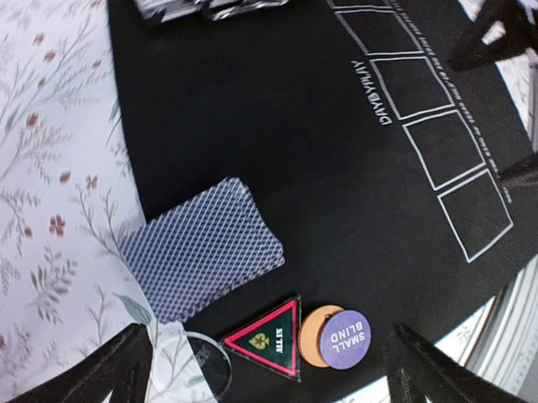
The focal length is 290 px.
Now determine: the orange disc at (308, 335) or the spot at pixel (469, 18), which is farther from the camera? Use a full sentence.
Of the two, the orange disc at (308, 335) and the spot at pixel (469, 18), the farther is the spot at pixel (469, 18).

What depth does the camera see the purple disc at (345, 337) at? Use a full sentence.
The camera is separated from the purple disc at (345, 337) by 192 mm.

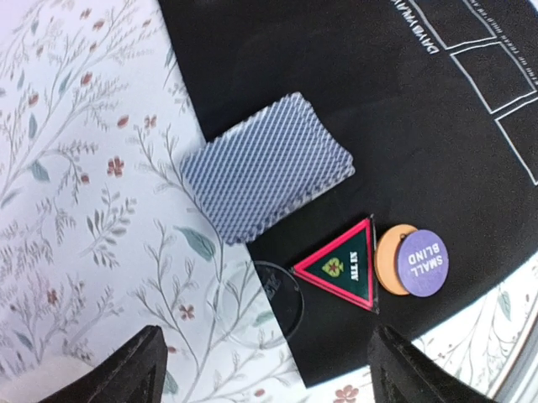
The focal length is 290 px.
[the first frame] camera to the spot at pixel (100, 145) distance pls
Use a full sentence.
Judging by eye, the spot at pixel (100, 145) is 202 mm from the camera.

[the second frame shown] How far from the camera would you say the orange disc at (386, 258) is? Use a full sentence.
Looking through the camera, the orange disc at (386, 258) is about 175 mm away.

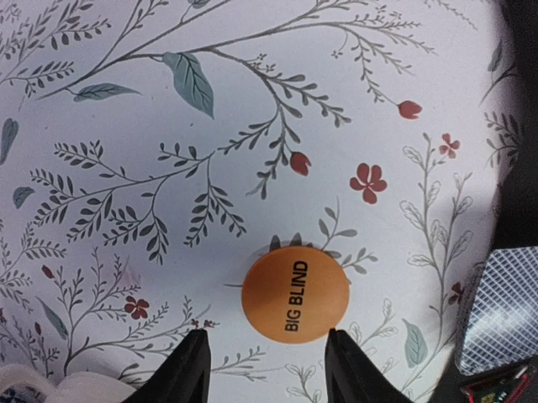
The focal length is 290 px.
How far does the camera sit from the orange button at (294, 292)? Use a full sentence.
Looking through the camera, the orange button at (294, 292) is about 118 mm away.

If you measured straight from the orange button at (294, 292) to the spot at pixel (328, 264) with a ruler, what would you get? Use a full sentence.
The 3D distance between the orange button at (294, 292) and the spot at pixel (328, 264) comes to 19 mm.

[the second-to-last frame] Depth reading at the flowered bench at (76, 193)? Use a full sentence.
The distance between the lens and the flowered bench at (76, 193) is 202 mm.

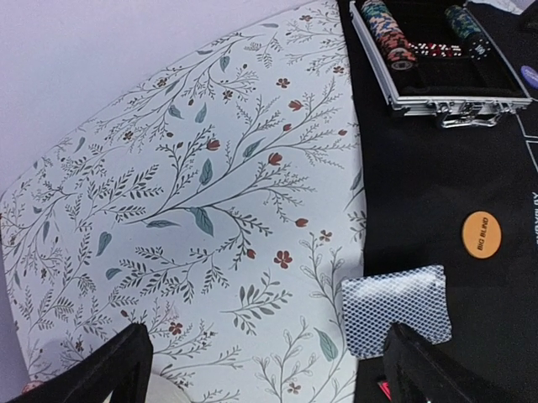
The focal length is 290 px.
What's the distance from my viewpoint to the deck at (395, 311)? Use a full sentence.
The deck at (395, 311) sits 210 mm from the camera.

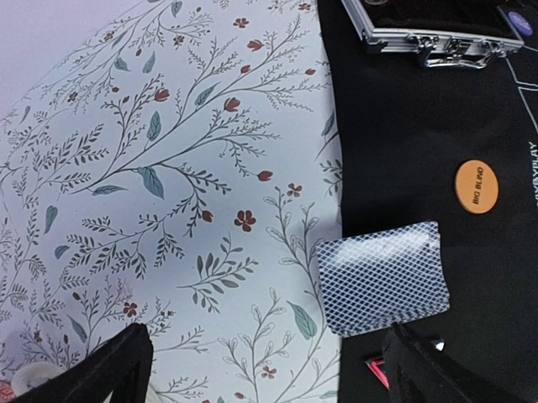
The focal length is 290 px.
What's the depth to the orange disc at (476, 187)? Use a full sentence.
In camera coordinates, the orange disc at (476, 187) has a depth of 209 mm.

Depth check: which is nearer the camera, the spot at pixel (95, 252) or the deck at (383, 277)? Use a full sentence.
Of the spot at pixel (95, 252) and the deck at (383, 277), the camera is closer to the deck at (383, 277).

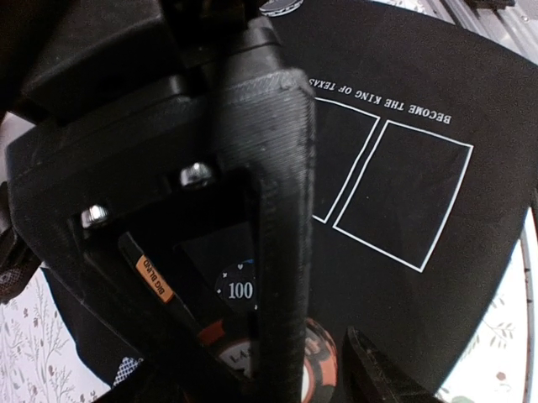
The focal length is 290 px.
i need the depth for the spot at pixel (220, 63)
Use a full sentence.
The spot at pixel (220, 63) is at a depth of 48 mm.

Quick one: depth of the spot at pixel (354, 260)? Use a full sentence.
The spot at pixel (354, 260) appears at a camera distance of 184 mm.

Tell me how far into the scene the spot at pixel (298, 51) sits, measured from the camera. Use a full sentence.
Along the camera's viewing axis, the spot at pixel (298, 51) is 267 mm out.

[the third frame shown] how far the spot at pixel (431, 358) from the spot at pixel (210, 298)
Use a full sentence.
As the crow flies, the spot at pixel (431, 358) to the spot at pixel (210, 298) is 125 mm.

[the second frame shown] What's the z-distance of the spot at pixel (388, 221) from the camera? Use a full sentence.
The distance between the lens and the spot at pixel (388, 221) is 190 mm.

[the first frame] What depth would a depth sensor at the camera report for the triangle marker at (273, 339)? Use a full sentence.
The triangle marker at (273, 339) has a depth from the camera of 191 mm.

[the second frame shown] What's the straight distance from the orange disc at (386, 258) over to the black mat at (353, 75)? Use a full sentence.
The 3D distance between the orange disc at (386, 258) and the black mat at (353, 75) comes to 144 mm.

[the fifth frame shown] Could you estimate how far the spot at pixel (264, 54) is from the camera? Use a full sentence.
The estimated depth of the spot at pixel (264, 54) from the camera is 258 mm.

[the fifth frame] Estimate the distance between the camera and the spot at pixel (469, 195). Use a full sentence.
The z-distance from the camera to the spot at pixel (469, 195) is 208 mm.

